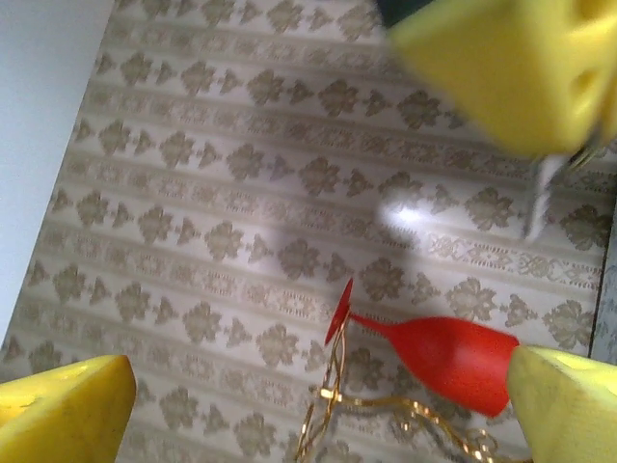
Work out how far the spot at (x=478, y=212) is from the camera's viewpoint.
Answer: That's 573 millimetres.
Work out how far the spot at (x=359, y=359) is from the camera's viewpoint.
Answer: That's 576 millimetres.
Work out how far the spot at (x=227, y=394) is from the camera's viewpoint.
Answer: That's 605 millimetres.
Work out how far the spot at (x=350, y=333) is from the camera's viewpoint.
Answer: That's 584 millimetres.
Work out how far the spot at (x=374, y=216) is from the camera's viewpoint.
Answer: That's 602 millimetres.
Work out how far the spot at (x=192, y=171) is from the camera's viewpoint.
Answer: That's 672 millimetres.
